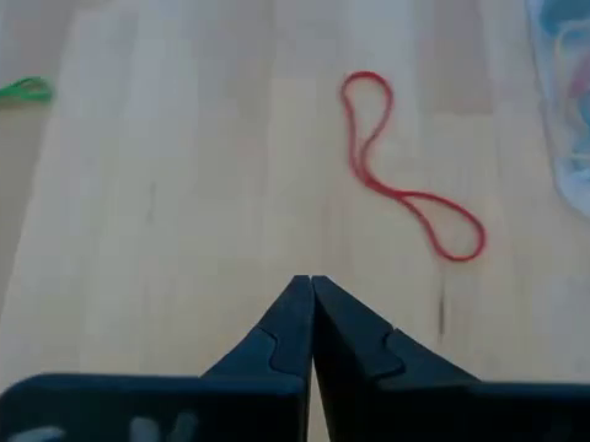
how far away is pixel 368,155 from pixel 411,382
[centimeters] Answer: 19.9 centimeters
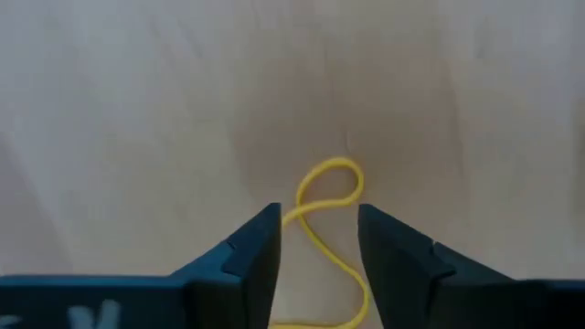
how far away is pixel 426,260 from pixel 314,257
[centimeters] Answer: 7.7 centimeters
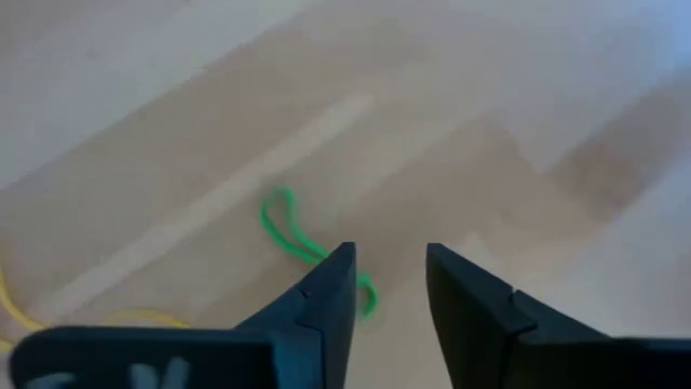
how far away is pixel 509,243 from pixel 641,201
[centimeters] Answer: 8.8 centimeters
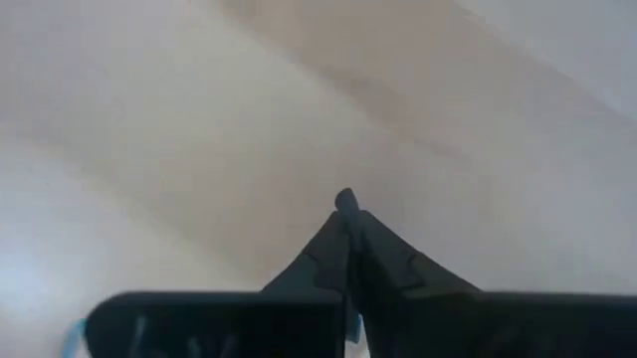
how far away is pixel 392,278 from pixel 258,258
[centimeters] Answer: 8.3 centimeters
